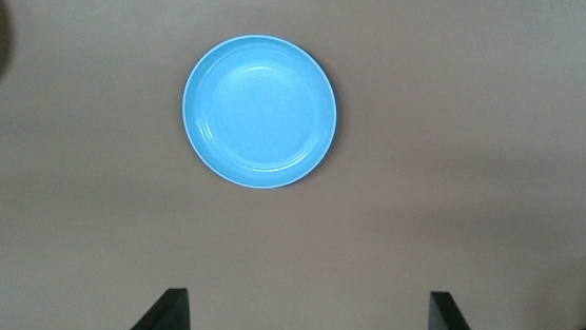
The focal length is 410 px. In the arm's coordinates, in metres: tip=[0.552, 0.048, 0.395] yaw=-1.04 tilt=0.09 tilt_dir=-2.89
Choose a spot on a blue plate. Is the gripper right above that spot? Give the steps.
Blue plate: pixel (258, 100)
Spot straight below the gripper: (336, 136)
Error right in the picture ≈ -0.102 m
Error up in the picture ≈ 0.051 m
Picture right, in the arm's axes = (cos(yaw), sin(yaw)) = (cos(-1.04), sin(-1.04)) = (0.506, -0.862)
Picture up, in the arm's axes = (-sin(yaw), cos(yaw)) = (0.862, 0.506)
Move = error right × picture right + error up × picture up = -0.102 × (0.506, -0.862) + 0.051 × (0.862, 0.506) = (-0.008, 0.114) m
Goal = tip + move = (0.552, 0.048) + (-0.008, 0.114) = (0.544, 0.162) m
Length of the move = √((-0.008)² + 0.114²) = 0.114 m
Lined up (within 0.02 m)? 0.114 ≥ 0.02, so no
